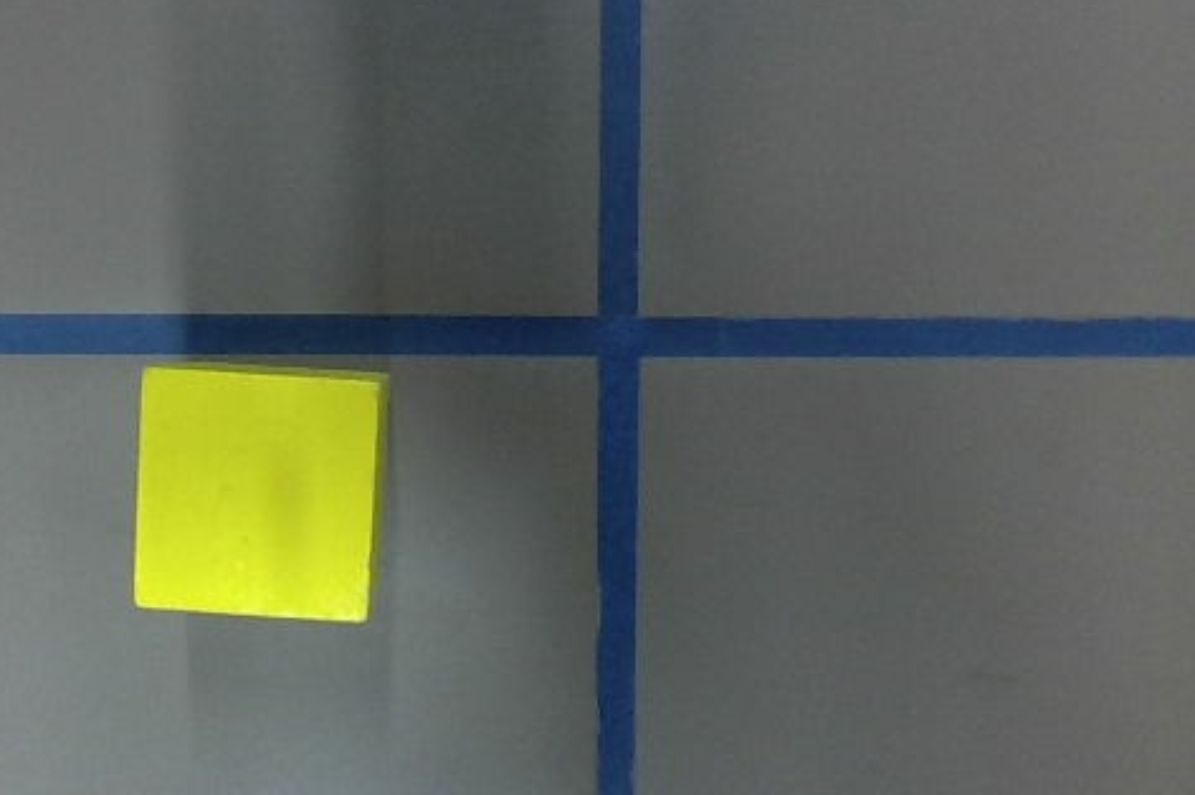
required jaw opening for the yellow block: 5.0cm
